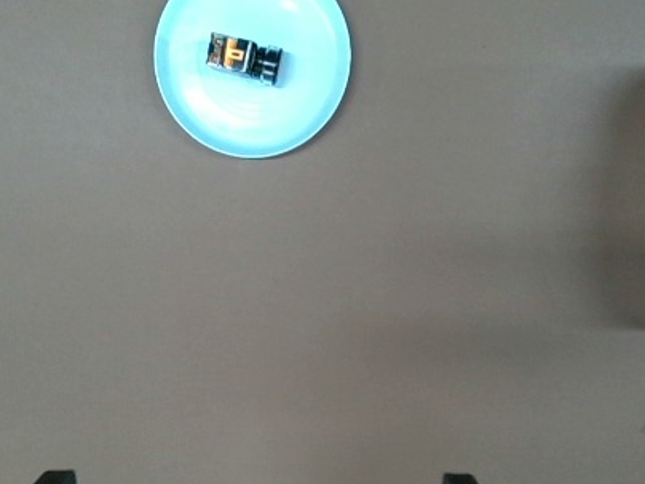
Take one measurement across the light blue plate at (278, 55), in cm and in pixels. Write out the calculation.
Physical span ≈ 18.5 cm
Edge pixels: (154, 55), (350, 55)
Span in the image = 350 − 154 = 196 px
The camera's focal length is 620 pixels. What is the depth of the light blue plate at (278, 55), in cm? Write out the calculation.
Depth = focal length × physical span / span in the image = 620 × 18.5 / 196 = 58.5 cm
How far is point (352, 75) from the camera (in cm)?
59.4
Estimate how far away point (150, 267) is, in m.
0.634
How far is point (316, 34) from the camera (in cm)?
58.0
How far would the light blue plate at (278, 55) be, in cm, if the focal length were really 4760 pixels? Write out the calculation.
Depth = focal length × physical span / span in the image = 4760 × 18.5 / 196 = 449.3 cm
